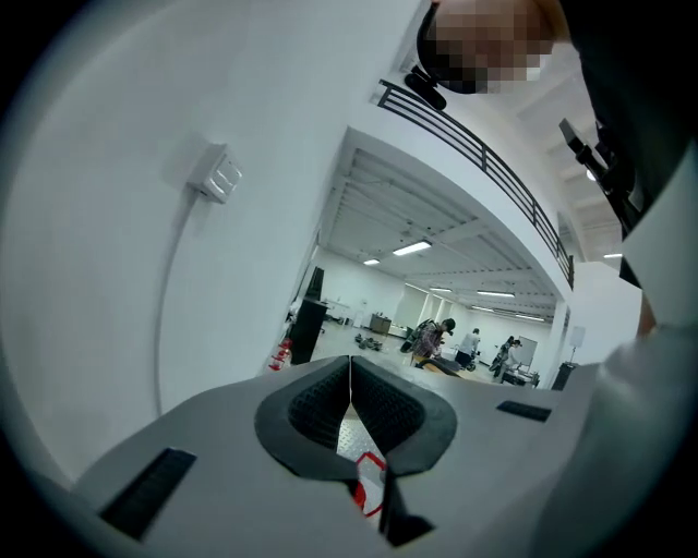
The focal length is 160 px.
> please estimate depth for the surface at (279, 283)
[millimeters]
1206 mm
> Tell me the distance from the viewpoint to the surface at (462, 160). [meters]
1.252 m
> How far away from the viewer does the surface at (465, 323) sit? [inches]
249.0 in
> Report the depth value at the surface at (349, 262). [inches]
244.6 in
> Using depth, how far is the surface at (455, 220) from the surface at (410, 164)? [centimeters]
135.3 cm
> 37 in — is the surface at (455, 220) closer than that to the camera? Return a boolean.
False
